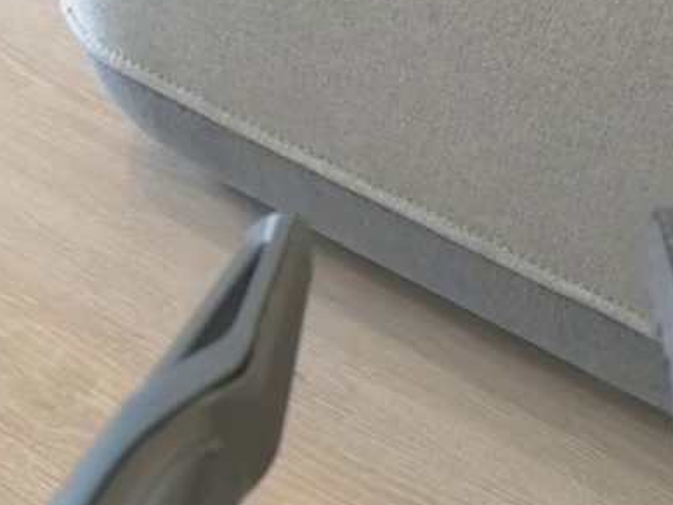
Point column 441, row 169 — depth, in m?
around 0.442 metres
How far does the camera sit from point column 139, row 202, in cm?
around 61.0 centimetres
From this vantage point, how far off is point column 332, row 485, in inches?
around 19.1 inches
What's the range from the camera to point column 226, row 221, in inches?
around 23.9 inches
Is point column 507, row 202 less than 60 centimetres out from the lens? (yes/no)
yes
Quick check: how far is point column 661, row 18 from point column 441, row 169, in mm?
around 143 millimetres
